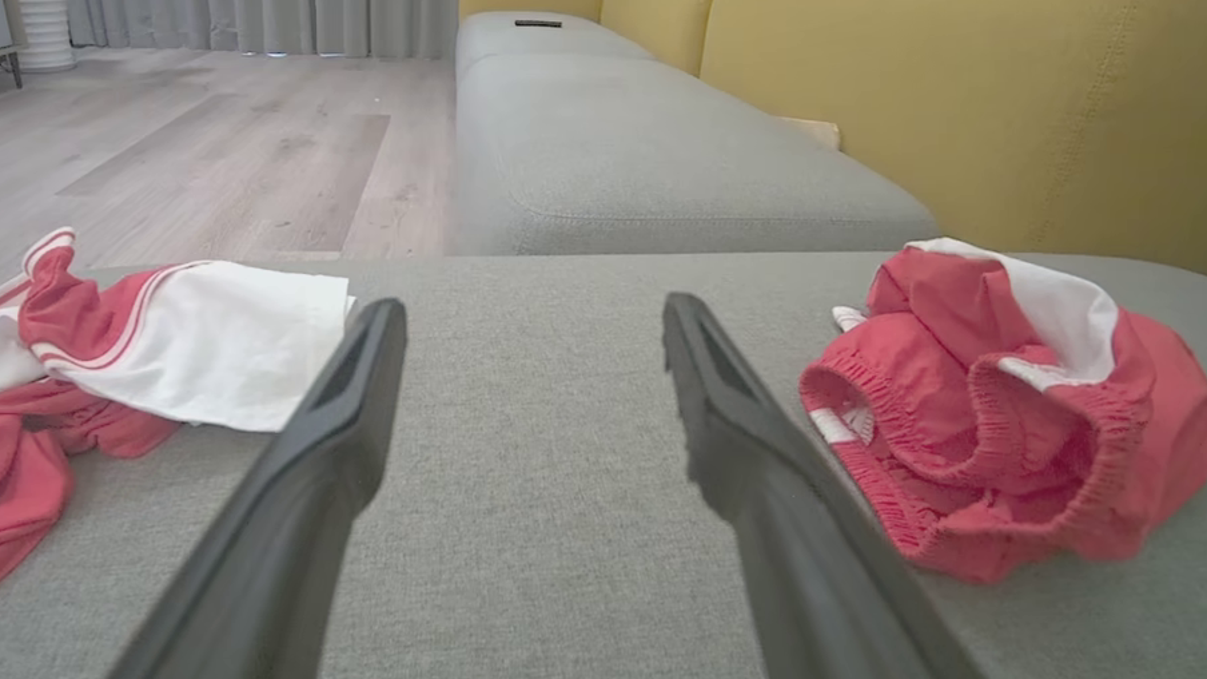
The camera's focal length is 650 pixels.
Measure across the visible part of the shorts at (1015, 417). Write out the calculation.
Actual size ≈ 16.6 cm
Edges: (879, 269), (1137, 550)
Size in pixels = √((1137 − 879)² + (550 − 269)²) = 381 px
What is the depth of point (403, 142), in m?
2.165
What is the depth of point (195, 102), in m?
2.498
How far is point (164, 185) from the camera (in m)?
1.669
